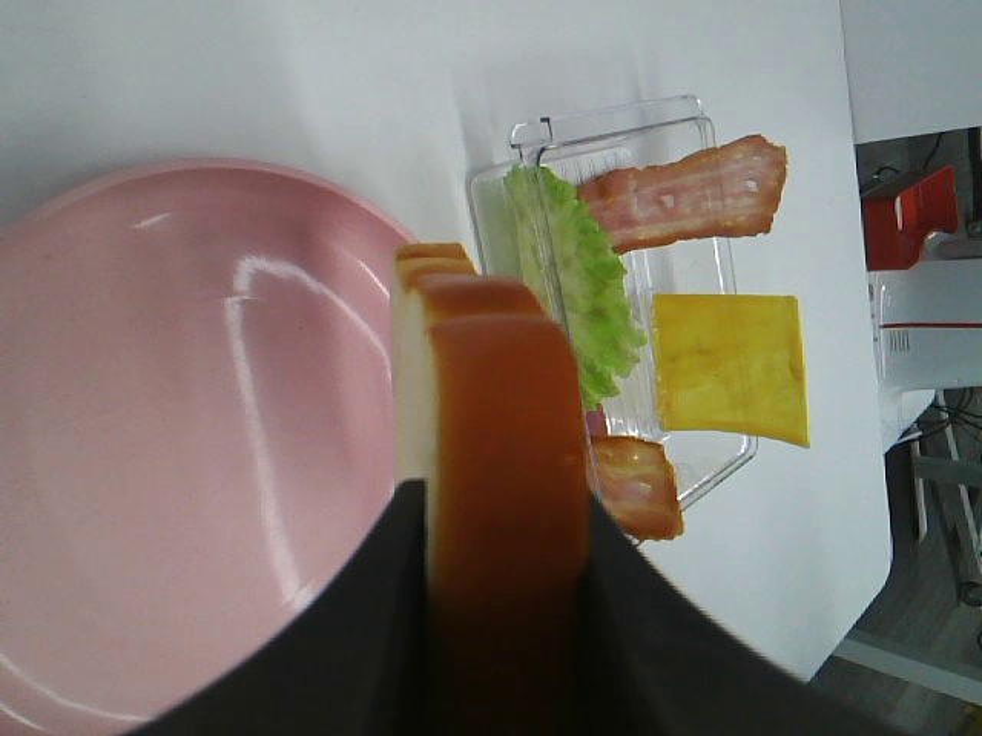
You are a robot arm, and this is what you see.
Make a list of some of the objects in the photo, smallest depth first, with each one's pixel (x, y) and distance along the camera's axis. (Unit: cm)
1. pink plate: [195, 393], 25.9 cm
2. green lettuce leaf: [605, 338], 31.1 cm
3. bacon strip: [637, 477], 32.2 cm
4. bacon strip: [732, 189], 38.8 cm
5. clear plastic container: [579, 147], 39.4 cm
6. yellow cheese slice: [728, 364], 41.6 cm

